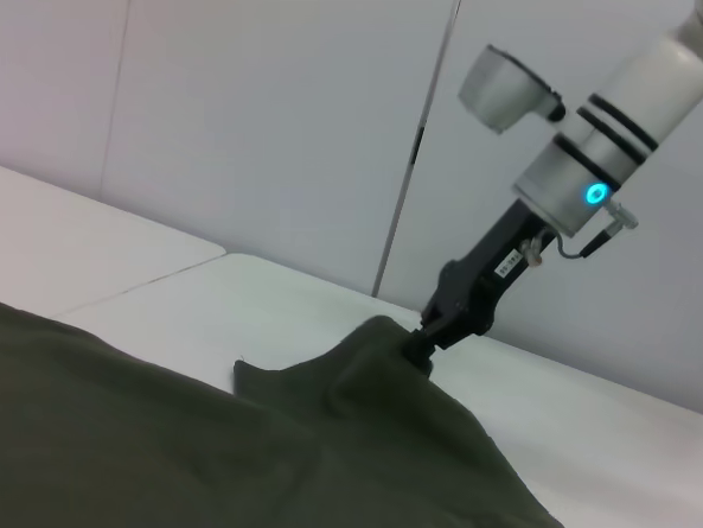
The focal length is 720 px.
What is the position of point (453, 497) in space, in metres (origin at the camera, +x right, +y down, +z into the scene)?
(0.064, 0.148, 0.458)

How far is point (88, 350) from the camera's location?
19.96 inches

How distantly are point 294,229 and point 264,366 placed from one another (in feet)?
0.961

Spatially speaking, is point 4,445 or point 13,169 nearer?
point 4,445

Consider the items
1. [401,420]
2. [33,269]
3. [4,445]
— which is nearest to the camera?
[4,445]

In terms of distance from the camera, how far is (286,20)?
80.0 cm

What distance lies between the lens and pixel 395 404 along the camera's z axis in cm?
52.1

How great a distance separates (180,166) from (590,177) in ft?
1.855

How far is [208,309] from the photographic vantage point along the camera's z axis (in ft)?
2.198

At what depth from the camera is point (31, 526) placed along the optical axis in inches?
13.65

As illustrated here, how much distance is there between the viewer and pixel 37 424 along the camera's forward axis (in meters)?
0.425

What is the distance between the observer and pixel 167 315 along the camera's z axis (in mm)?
635

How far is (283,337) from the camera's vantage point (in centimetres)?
65.2

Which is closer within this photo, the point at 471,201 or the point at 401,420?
the point at 401,420

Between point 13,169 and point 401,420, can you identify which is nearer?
point 401,420

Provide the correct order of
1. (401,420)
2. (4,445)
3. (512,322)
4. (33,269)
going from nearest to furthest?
(4,445) < (401,420) < (33,269) < (512,322)

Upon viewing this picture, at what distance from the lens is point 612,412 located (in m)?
0.689

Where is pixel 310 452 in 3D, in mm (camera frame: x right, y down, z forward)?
(-26, 118, 451)

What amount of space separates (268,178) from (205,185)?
0.269 ft

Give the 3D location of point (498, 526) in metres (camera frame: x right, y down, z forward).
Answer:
(0.086, 0.154, 0.428)

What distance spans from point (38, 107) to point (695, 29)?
0.765m

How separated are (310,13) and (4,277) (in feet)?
1.364

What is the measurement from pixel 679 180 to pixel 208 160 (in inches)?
20.36
